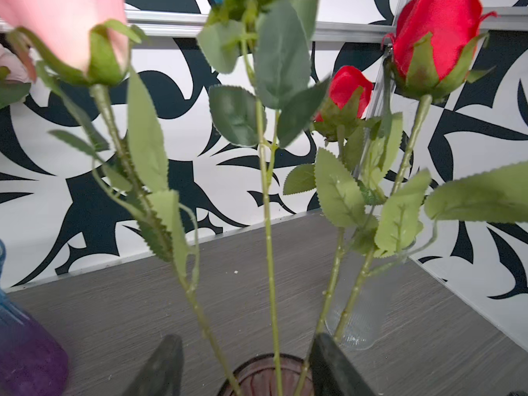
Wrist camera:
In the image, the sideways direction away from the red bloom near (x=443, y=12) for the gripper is left.
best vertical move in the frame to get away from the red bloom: down
